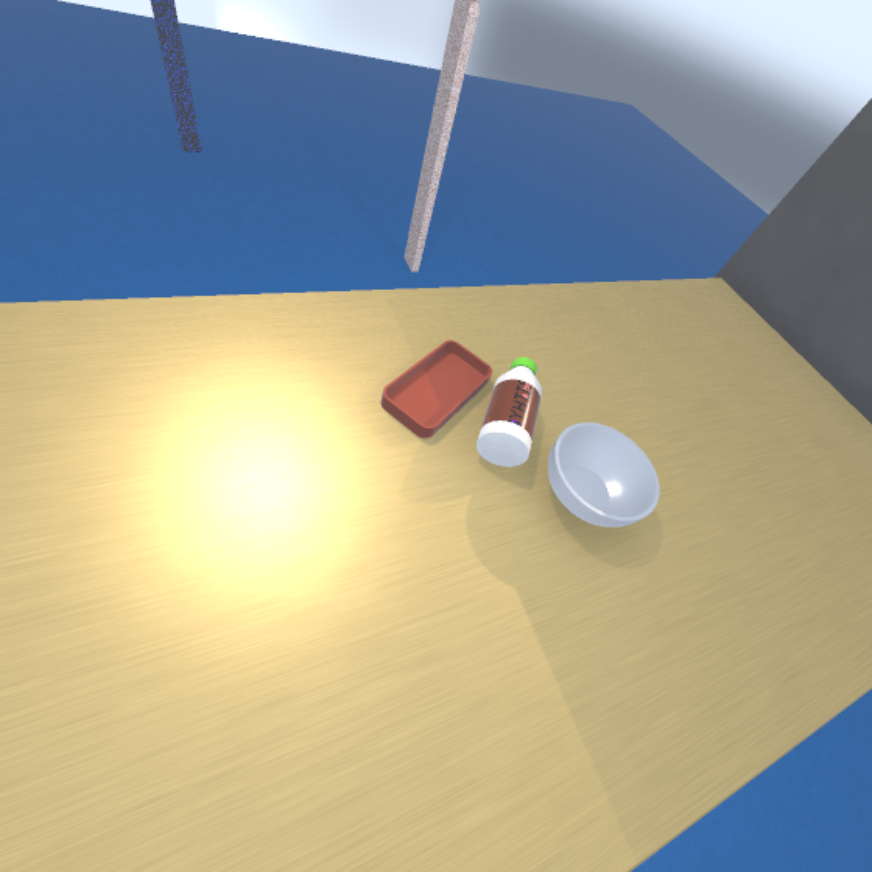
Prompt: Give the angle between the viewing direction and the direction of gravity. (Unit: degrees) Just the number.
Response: 37

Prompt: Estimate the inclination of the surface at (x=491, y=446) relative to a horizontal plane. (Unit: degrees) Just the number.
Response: 90

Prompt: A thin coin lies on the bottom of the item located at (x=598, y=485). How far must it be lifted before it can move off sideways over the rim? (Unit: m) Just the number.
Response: 0.043

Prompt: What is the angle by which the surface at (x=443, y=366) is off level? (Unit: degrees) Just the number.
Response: 1

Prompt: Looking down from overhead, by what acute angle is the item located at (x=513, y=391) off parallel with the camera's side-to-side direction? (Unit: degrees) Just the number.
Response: 72

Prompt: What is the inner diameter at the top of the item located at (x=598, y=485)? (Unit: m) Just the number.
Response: 0.102

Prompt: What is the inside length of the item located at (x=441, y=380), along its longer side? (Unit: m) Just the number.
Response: 0.124

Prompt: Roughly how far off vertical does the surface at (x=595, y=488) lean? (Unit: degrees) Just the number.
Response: 90

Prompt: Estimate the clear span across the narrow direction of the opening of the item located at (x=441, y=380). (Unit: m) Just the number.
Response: 0.063

